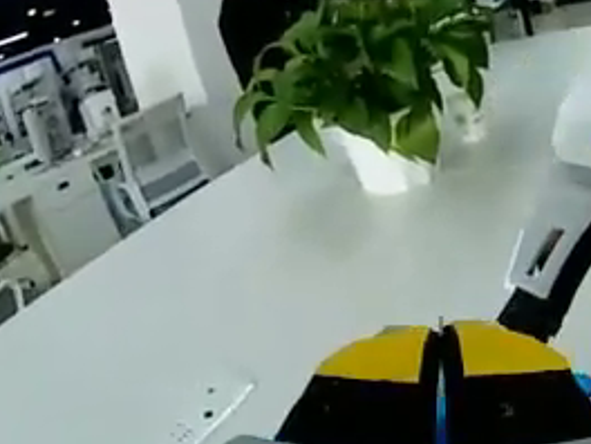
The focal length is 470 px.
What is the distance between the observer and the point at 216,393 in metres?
0.446

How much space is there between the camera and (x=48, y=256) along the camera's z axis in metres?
2.437

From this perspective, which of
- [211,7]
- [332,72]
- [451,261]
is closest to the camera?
[451,261]

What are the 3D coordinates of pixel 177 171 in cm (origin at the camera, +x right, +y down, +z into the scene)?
(-64.9, -24.5, 253.7)

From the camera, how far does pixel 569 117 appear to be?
14.9 centimetres

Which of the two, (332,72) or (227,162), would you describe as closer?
(332,72)

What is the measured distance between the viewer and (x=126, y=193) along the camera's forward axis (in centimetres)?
258.3

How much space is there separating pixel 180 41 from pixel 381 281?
2.914 meters

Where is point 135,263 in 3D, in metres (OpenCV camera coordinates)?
(-0.297, 0.086, 0.839)

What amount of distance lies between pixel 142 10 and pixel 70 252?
6.033ft

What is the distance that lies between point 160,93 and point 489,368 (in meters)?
3.618

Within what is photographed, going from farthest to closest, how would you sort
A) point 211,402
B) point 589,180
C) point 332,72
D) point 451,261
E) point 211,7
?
point 211,7, point 332,72, point 451,261, point 211,402, point 589,180

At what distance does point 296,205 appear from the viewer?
0.823 metres

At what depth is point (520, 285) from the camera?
0.653 feet

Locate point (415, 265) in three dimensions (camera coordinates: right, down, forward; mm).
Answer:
(131, 51, 519)

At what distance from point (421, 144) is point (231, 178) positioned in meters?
0.626

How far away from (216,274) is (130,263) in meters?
0.248

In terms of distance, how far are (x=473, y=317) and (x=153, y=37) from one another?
333.7 cm

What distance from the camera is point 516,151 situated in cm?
67.3

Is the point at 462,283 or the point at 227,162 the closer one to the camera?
the point at 462,283

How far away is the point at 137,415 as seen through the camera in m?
0.448

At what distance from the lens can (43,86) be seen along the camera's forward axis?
5184 mm
